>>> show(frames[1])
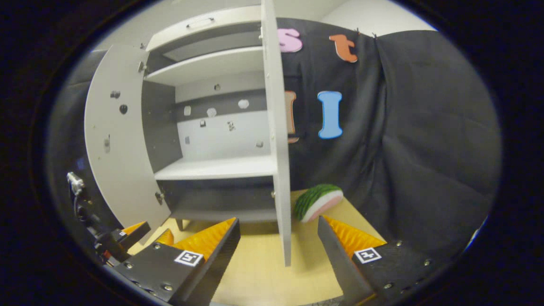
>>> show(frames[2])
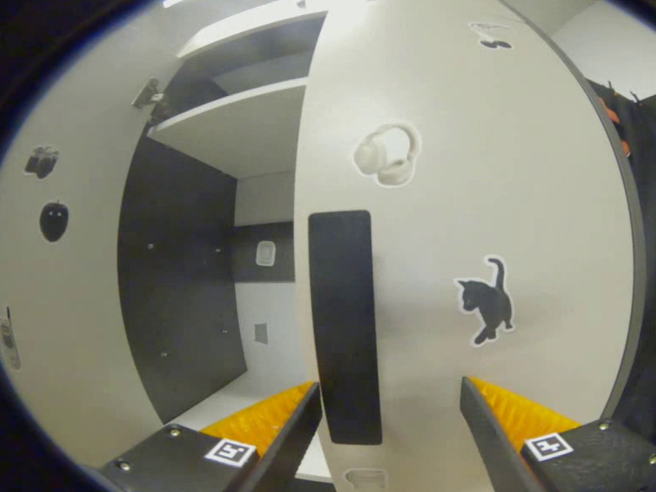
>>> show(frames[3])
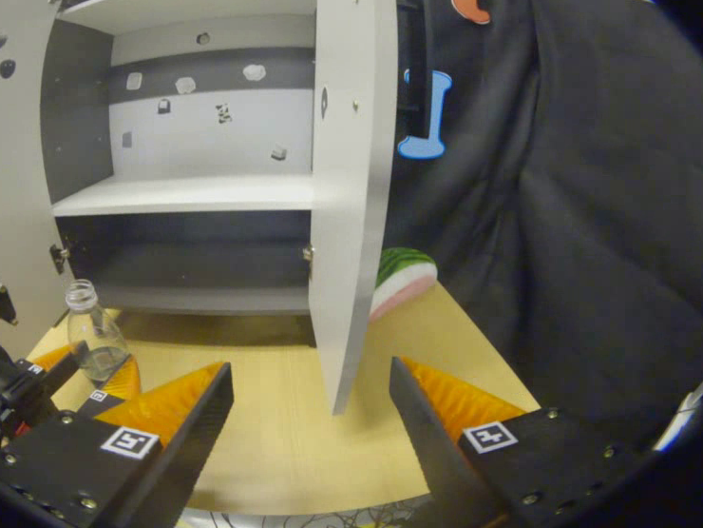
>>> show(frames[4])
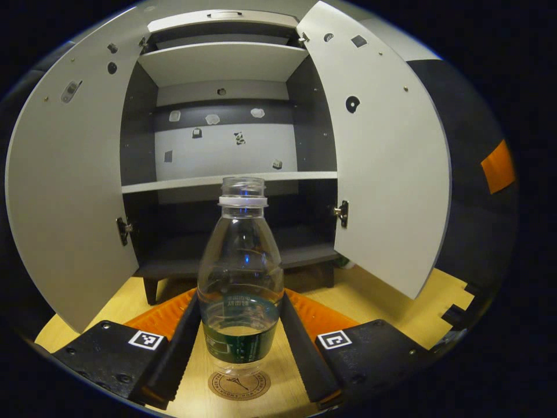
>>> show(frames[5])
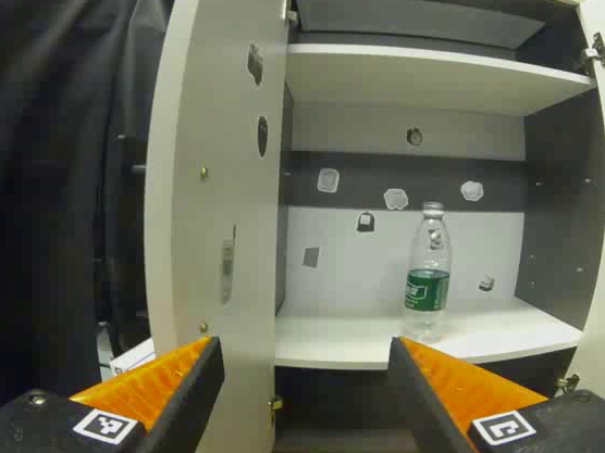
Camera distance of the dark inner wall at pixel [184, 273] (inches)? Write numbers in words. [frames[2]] Fourteen inches
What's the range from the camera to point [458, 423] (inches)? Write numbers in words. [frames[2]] Five inches
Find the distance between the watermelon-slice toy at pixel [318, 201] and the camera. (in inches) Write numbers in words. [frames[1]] Twenty-one inches
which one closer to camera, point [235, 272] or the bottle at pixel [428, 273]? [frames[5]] Point [235, 272]
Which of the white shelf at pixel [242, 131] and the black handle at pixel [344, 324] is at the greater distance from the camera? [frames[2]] The white shelf
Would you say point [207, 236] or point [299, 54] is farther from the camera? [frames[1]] Point [299, 54]
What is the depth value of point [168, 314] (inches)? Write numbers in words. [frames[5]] Six inches
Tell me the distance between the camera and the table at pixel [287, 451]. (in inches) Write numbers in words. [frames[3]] Fourteen inches
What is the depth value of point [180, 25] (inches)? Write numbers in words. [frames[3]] Sixteen inches
